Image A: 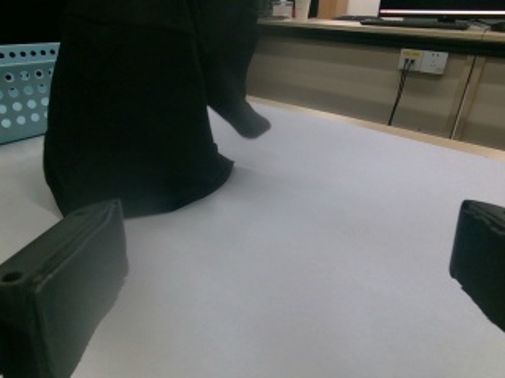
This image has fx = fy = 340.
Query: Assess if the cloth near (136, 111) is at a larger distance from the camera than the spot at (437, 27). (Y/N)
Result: N
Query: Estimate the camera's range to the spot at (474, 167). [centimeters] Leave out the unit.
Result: 36.3
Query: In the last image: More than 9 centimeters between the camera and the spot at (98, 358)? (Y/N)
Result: Y
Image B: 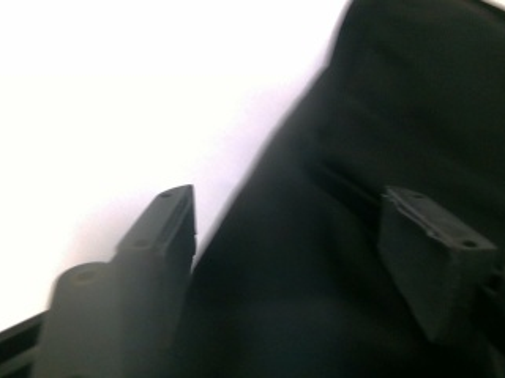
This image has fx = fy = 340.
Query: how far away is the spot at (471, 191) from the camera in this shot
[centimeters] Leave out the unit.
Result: 14.1
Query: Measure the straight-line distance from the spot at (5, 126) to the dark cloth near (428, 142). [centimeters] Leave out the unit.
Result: 19.6
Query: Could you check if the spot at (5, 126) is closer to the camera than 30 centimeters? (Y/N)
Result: Y
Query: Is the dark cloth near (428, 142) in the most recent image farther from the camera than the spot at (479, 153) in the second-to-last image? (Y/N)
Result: N
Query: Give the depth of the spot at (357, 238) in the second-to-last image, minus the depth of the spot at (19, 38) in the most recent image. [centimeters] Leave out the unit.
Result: 5.4
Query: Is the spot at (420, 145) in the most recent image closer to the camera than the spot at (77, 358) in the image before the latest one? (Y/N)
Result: N
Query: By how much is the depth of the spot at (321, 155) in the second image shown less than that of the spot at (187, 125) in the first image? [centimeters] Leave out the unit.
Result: 9.9
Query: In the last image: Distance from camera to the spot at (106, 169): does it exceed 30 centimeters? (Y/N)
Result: N
